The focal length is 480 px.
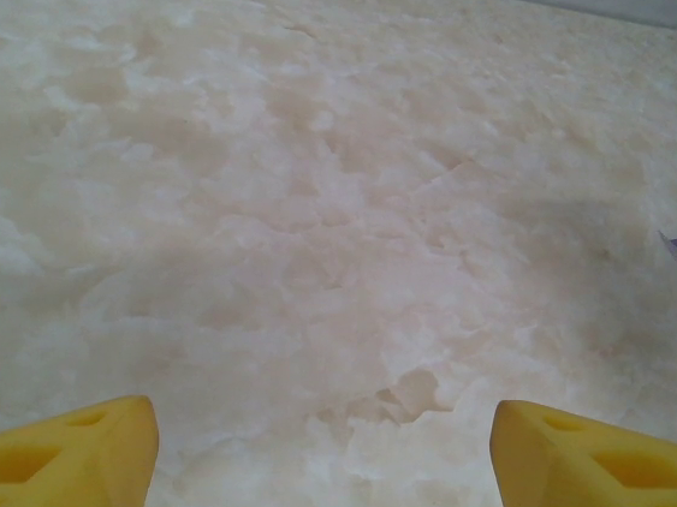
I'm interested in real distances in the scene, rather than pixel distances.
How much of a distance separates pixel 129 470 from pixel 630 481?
83 mm

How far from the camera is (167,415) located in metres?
0.22

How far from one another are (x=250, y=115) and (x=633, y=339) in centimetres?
31.6

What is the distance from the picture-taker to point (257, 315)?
0.854 feet

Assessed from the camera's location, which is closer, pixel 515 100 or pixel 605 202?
pixel 605 202

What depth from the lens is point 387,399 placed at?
0.26 meters

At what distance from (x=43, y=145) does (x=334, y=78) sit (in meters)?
0.22

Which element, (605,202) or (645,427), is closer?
(645,427)

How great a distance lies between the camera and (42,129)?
27.3cm

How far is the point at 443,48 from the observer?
0.46m

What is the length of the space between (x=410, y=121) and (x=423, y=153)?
32mm

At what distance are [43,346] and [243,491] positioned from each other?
11.6 cm

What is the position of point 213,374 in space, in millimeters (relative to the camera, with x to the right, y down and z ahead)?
(-63, 61, 237)

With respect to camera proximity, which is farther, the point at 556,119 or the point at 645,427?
the point at 556,119

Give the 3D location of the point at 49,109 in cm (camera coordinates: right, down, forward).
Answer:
(-17.7, -8.8, 28.1)

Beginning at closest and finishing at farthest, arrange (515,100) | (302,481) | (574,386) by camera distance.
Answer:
(302,481) < (574,386) < (515,100)

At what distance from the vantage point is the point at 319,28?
16.12 inches

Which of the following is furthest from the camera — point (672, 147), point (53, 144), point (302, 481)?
point (672, 147)

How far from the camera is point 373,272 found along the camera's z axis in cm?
30.0

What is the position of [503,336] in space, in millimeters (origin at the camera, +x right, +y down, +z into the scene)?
(106, 54, 308)

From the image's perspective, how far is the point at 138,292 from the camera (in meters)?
0.24

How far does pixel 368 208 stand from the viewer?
0.33 m

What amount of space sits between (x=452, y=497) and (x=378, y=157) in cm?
22.6
